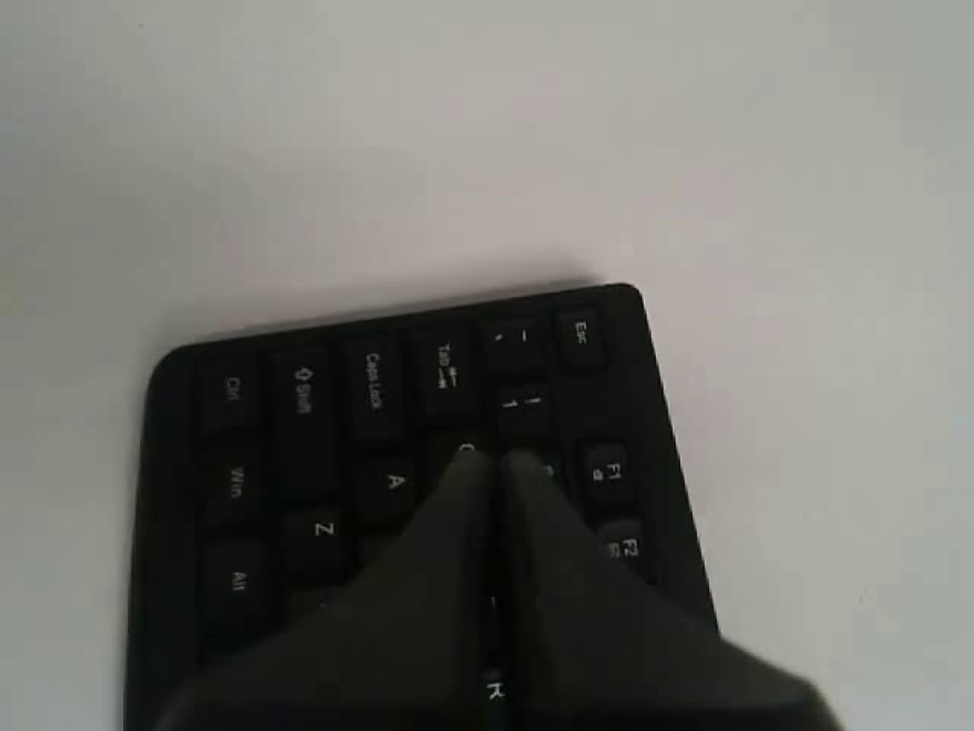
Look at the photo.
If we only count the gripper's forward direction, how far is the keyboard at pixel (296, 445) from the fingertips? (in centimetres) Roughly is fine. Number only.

7

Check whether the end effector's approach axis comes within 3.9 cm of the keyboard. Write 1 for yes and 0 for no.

0

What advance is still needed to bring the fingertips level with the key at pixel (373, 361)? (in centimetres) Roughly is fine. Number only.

9

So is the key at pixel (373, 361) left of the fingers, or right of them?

left

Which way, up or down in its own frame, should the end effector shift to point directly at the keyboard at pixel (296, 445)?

down

